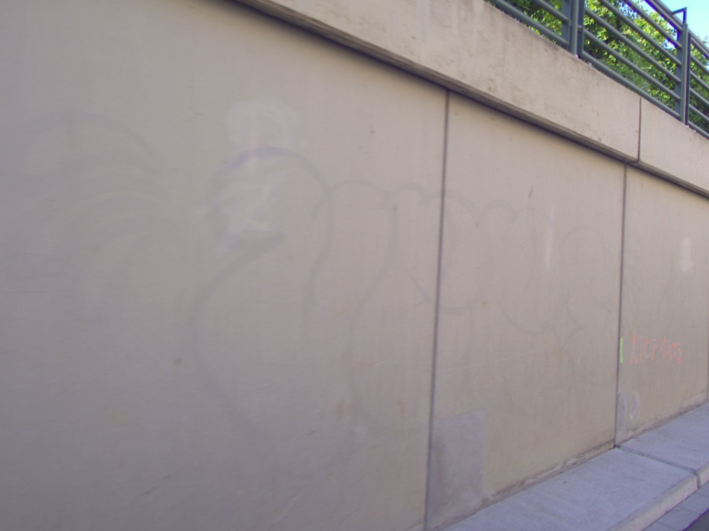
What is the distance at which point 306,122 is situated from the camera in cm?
223

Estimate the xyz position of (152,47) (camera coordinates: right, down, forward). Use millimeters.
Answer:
(-699, -733, 1868)

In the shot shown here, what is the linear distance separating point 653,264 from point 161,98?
3940 millimetres

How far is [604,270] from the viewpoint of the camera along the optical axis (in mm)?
3686

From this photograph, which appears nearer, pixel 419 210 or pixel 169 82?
pixel 169 82

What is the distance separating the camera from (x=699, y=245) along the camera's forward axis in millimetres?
4789

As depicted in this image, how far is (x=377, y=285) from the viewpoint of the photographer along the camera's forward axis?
2.47 meters

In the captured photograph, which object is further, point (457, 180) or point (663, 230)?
point (663, 230)

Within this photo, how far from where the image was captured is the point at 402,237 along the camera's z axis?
101 inches

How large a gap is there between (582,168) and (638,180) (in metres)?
0.85

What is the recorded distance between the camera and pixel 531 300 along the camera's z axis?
10.4ft

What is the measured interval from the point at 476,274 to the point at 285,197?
1226mm

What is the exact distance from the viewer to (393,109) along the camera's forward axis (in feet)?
8.21

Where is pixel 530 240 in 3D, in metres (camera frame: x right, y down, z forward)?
(1.09, -0.15, 3.14)

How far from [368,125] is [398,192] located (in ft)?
1.11

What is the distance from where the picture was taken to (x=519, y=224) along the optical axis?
309 centimetres

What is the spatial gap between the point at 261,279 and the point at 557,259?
2.08 meters

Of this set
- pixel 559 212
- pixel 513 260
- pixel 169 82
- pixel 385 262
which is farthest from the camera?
pixel 559 212

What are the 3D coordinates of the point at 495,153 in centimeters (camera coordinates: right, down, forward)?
(81, -62, 294)

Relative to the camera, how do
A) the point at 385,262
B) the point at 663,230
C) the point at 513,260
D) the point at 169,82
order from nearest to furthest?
the point at 169,82
the point at 385,262
the point at 513,260
the point at 663,230

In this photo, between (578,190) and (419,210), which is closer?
(419,210)

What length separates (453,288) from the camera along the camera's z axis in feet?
9.06

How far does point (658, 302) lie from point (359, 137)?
10.7ft
